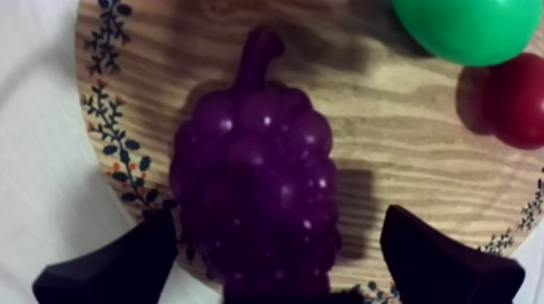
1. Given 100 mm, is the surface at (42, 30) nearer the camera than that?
No.
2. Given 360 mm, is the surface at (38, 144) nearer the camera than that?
Yes.
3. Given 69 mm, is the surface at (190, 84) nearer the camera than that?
No.
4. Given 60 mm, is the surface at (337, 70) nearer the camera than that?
No.
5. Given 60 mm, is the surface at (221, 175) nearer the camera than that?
No.
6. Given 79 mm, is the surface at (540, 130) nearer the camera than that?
No.
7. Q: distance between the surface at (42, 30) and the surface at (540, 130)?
263 mm.
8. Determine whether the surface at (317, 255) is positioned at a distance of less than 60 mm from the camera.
No.
